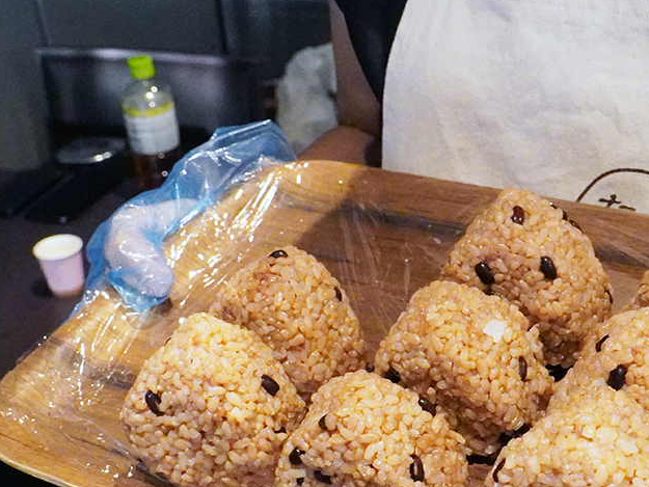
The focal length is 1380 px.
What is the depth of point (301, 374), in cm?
129.8
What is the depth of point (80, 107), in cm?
239.2
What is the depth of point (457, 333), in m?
1.233
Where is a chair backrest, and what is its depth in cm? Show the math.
Position in the image: (183, 72)
Opposite edges: (46, 89), (265, 92)
Size in the image = √((265 − 46)² + (92 − 89)²) = 219 px
Real size ≈ 37.2 cm
Distance = focal length × real size / size in the image = 1380 × 37.2 / 219 = 234.4 cm
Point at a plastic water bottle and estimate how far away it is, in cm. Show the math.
Position in the image: (150, 125)
Opposite edges: (143, 55), (157, 187)
Size in the image = √((157 − 143)² + (187 − 55)²) = 133 px
Real size ≈ 20.6 cm
Distance = focal length × real size / size in the image = 1380 × 20.6 / 133 = 213.7 cm
